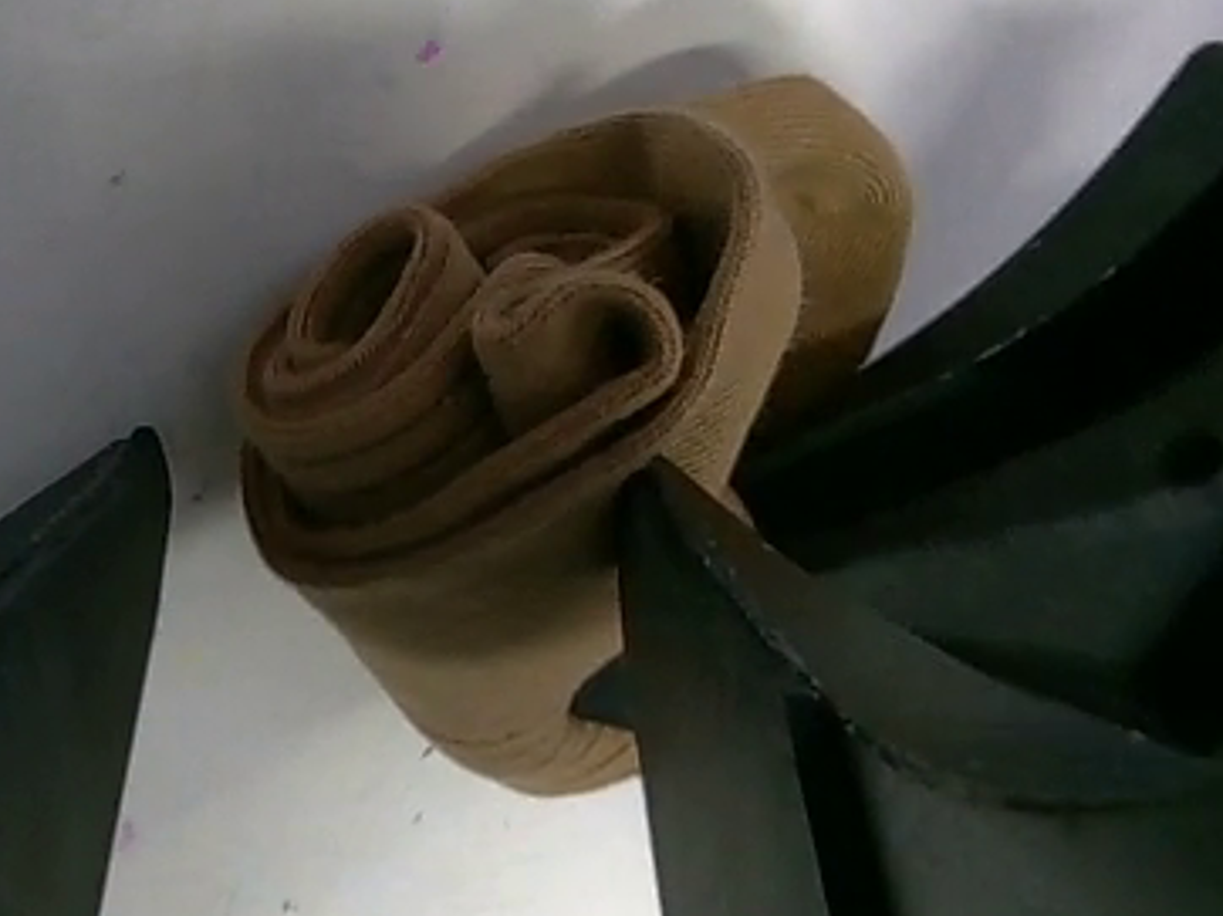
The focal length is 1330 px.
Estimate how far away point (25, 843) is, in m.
0.102
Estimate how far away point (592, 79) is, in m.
0.172
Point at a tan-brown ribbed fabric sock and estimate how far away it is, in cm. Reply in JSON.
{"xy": [592, 312], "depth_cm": 13.9}
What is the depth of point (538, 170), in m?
0.163
